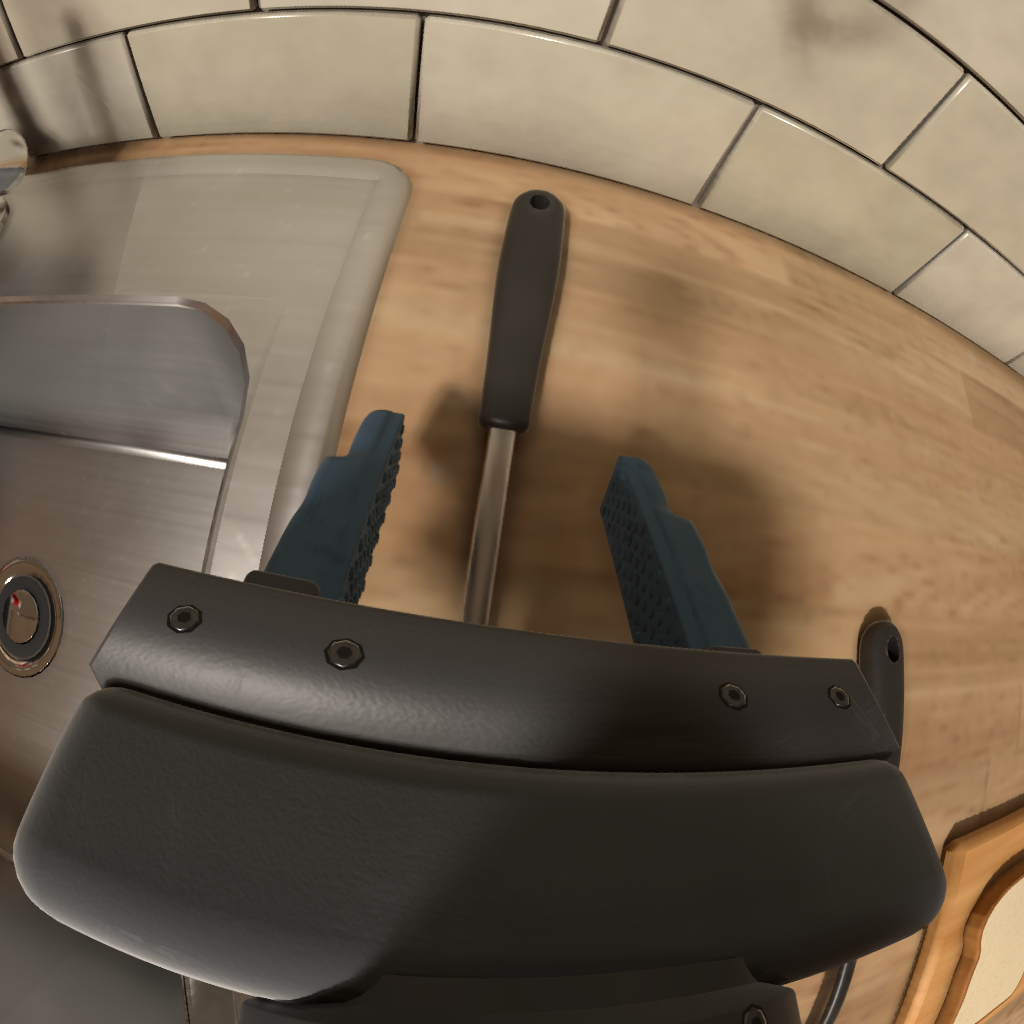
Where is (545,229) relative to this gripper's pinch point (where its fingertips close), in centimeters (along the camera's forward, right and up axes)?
(4.7, 1.5, 10.3)

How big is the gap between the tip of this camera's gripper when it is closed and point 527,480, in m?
0.035

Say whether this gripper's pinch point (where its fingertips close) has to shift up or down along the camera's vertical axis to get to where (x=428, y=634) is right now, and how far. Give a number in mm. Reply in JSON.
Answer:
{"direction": "down", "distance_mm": 29}

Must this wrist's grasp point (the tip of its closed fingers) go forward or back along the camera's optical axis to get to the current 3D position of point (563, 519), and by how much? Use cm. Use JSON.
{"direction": "forward", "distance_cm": 3.3}

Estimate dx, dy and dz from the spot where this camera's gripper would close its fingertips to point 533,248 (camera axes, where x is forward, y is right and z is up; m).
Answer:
(0.043, 0.010, 0.092)

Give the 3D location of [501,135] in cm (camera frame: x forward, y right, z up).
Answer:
(21.2, -0.5, 18.1)

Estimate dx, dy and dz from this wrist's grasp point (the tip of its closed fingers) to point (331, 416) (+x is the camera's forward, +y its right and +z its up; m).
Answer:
(0.024, -0.061, 0.019)

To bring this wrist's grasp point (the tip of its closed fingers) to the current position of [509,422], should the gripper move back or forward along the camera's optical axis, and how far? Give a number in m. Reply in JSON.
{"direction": "forward", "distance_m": 0.024}

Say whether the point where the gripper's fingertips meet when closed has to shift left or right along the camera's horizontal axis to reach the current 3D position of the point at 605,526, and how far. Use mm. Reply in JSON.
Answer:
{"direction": "right", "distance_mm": 28}

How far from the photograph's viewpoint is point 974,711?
200mm

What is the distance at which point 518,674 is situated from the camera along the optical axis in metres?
0.062

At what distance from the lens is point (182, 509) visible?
319 millimetres

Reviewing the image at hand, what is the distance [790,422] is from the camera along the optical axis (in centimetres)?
21.7

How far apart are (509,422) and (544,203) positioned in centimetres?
11.4

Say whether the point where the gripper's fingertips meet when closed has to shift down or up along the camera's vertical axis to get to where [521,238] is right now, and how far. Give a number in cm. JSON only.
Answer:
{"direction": "up", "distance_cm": 9.7}

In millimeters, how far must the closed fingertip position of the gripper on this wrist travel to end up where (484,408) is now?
35

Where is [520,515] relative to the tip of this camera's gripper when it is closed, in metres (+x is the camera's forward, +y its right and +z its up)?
(0.030, 0.004, -0.015)

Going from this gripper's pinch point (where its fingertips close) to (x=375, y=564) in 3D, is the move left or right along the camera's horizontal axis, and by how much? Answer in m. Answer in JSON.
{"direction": "left", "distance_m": 0.043}
